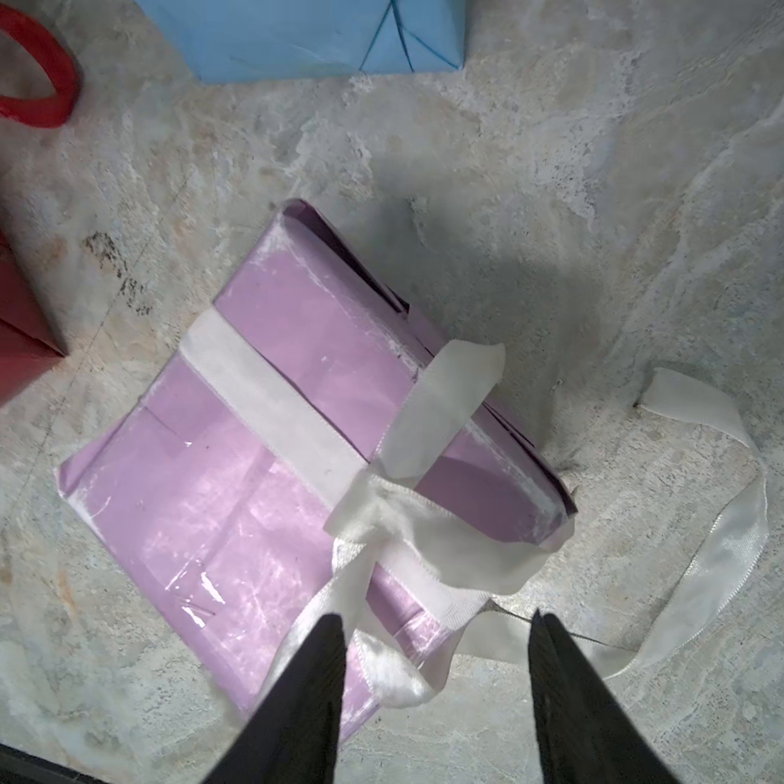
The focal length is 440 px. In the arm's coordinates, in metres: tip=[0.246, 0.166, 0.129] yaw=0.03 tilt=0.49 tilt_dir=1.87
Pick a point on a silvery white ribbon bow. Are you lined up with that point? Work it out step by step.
Silvery white ribbon bow: at (452, 567)
Where the gripper would land: (446, 573)
Offset right in the picture ~ 0.001 m
Offset up in the picture ~ 0.002 m
Picture right, in the arm's axes = (cos(yaw), sin(yaw)) = (cos(0.03), sin(0.03)) = (1.000, 0.030)
Picture up, in the arm's axes = (-sin(yaw), cos(yaw)) = (-0.030, 1.000)
Move = offset right * picture right + offset up * picture up = 0.001 * (1.000, 0.030) + 0.002 * (-0.030, 1.000) = (0.001, 0.002) m
Goal = tip + move = (0.246, 0.166) + (0.001, 0.002) = (0.247, 0.168) m
Distance to move = sqrt(0.001**2 + 0.002**2) = 0.002 m
Lined up (within 0.02 m)? 0.002 < 0.02, so yes
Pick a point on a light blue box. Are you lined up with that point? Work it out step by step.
Light blue box: at (239, 39)
Where the gripper would land: (446, 573)
Offset right in the picture ~ -0.104 m
Offset up in the picture ~ 0.202 m
Picture right, in the arm's axes = (cos(yaw), sin(yaw)) = (cos(0.03), sin(0.03)) = (1.000, 0.030)
Picture up, in the arm's axes = (-sin(yaw), cos(yaw)) = (-0.030, 1.000)
Move = offset right * picture right + offset up * picture up = -0.104 * (1.000, 0.030) + 0.202 * (-0.030, 1.000) = (-0.110, 0.199) m
Goal = tip + move = (0.246, 0.166) + (-0.110, 0.199) = (0.136, 0.365) m
Distance to move = sqrt((-0.110)**2 + 0.199**2) = 0.227 m
Lined up (within 0.02 m)? 0.227 >= 0.02, so no
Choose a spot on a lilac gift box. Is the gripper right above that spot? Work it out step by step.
Lilac gift box: at (208, 521)
Where the gripper would land: (446, 573)
Offset right in the picture ~ -0.087 m
Offset up in the picture ~ 0.007 m
Picture right, in the arm's axes = (cos(yaw), sin(yaw)) = (cos(0.03), sin(0.03)) = (1.000, 0.030)
Picture up, in the arm's axes = (-sin(yaw), cos(yaw)) = (-0.030, 1.000)
Move = offset right * picture right + offset up * picture up = -0.087 * (1.000, 0.030) + 0.007 * (-0.030, 1.000) = (-0.087, 0.004) m
Goal = tip + move = (0.246, 0.166) + (-0.087, 0.004) = (0.159, 0.170) m
Distance to move = sqrt((-0.087)**2 + 0.004**2) = 0.087 m
Lined up (within 0.02 m)? 0.087 >= 0.02, so no
